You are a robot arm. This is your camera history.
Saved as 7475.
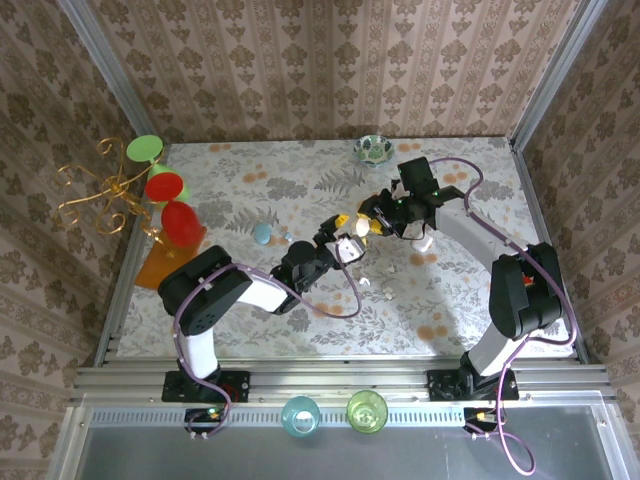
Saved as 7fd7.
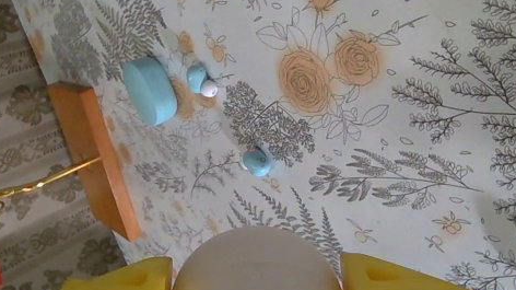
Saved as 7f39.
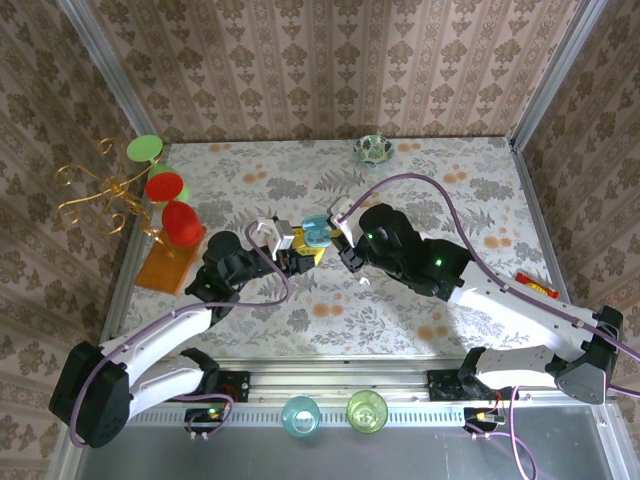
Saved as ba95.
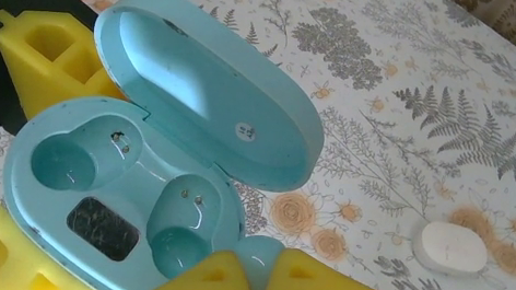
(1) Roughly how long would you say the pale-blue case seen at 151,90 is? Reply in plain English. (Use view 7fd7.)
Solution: 2.2 in or so.
